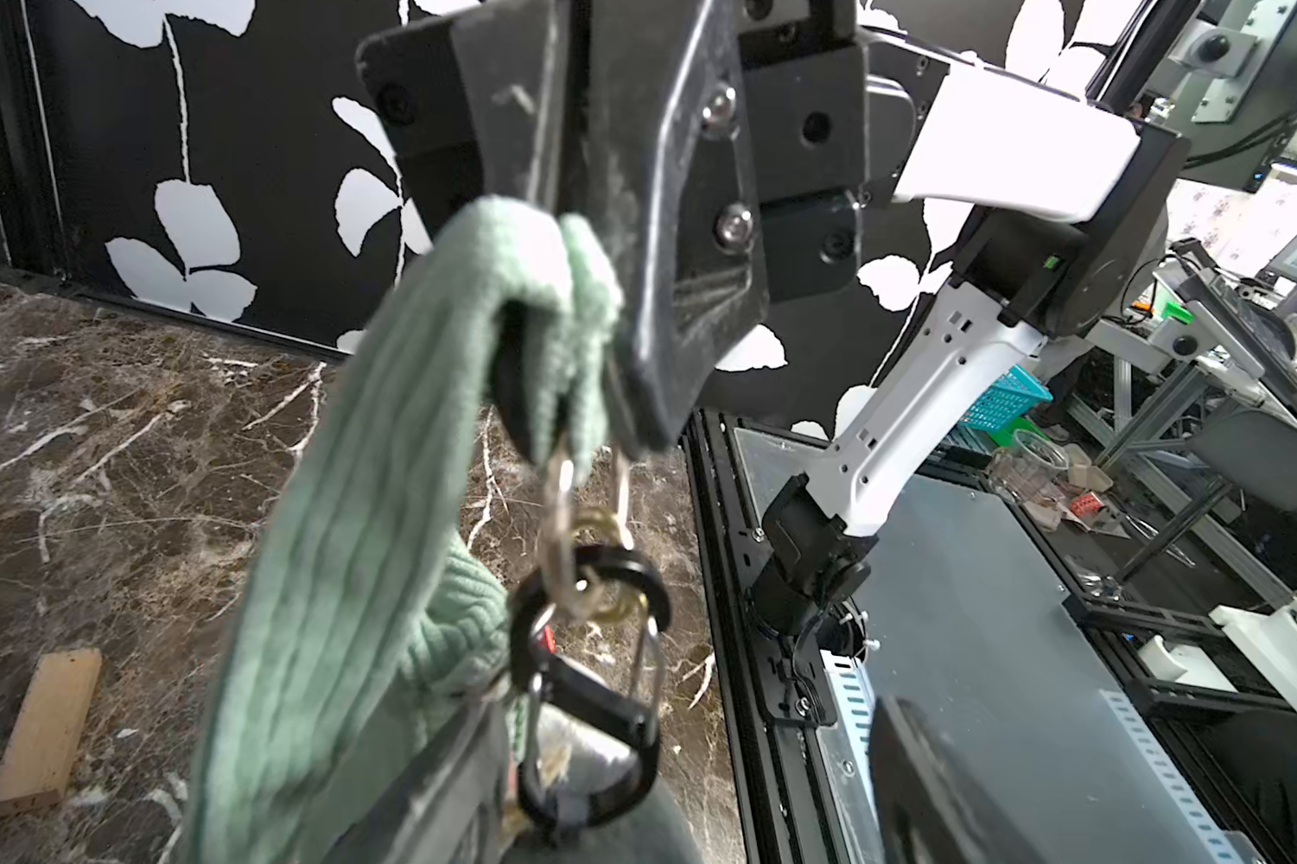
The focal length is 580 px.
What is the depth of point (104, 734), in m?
0.323
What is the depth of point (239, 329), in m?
0.634
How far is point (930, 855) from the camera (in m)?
0.078
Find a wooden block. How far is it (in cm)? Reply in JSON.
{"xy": [41, 751], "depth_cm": 30.0}
